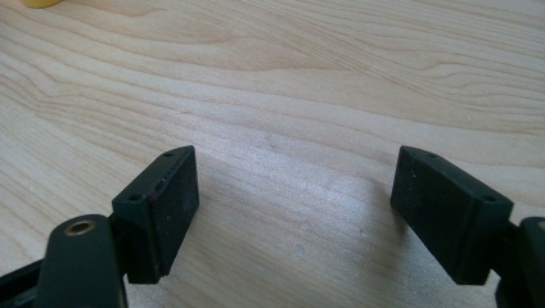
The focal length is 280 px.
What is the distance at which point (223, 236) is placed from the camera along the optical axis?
0.318 ft

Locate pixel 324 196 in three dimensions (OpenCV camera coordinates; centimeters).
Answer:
(1.9, 1.6, 10.4)

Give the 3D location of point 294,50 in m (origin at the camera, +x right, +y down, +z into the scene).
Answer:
(0.011, -0.052, 0.140)

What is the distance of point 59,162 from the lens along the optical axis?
11.1cm

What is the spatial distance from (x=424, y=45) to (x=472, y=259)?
0.116 meters

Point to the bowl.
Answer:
(41, 3)

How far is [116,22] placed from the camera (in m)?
0.150

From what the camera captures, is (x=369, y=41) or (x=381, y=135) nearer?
(x=381, y=135)

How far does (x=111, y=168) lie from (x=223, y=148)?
0.145 feet

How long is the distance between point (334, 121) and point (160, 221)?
81 mm

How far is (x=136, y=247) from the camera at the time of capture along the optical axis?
6.3 cm

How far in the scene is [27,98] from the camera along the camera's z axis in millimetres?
126

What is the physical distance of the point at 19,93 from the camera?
0.418 ft

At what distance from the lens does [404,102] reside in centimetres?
12.4

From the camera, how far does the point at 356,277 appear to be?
9.1 cm

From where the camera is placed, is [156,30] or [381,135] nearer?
[381,135]
